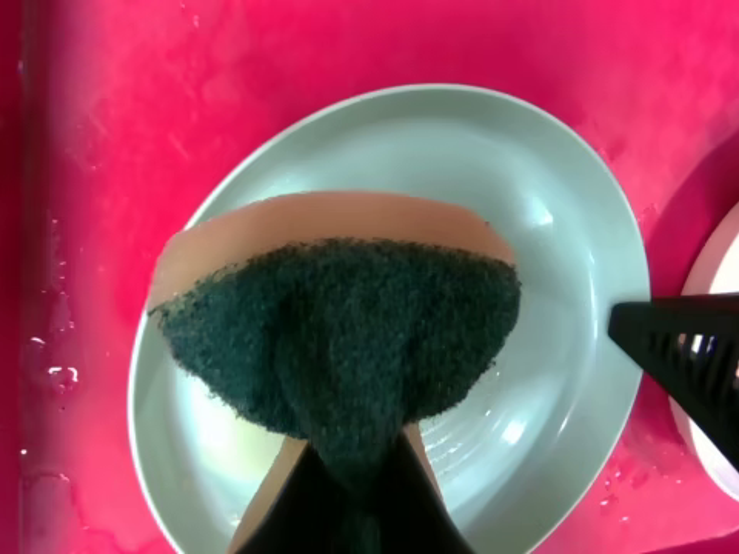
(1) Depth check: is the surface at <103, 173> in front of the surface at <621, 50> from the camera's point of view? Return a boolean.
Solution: true
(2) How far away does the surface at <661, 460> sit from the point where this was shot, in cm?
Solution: 24.9 cm
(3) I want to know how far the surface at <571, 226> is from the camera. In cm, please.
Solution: 18.7 cm
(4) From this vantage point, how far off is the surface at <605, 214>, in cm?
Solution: 18.1 cm
